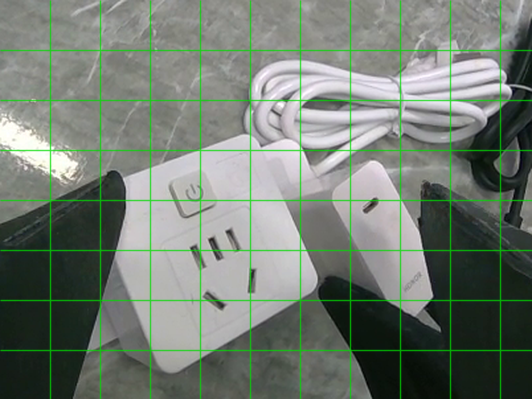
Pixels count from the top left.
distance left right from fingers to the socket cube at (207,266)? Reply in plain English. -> Maybe 2.0 cm left.
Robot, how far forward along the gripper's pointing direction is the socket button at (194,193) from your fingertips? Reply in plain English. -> Around 0.7 cm to go.
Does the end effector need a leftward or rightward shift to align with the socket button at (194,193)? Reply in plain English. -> Looks like left.
